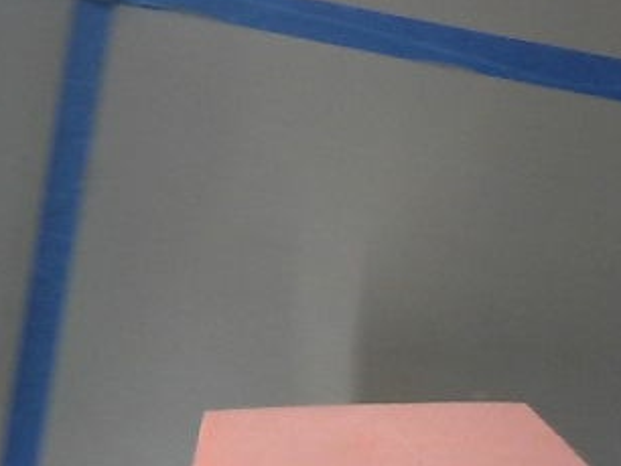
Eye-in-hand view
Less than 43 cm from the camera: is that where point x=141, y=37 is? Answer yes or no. yes
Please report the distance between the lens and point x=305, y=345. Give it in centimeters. 23.8 cm
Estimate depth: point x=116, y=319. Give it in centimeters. 23.9 cm
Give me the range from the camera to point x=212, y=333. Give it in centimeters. 23.9 cm
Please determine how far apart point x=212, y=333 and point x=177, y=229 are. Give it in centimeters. 2.8 cm
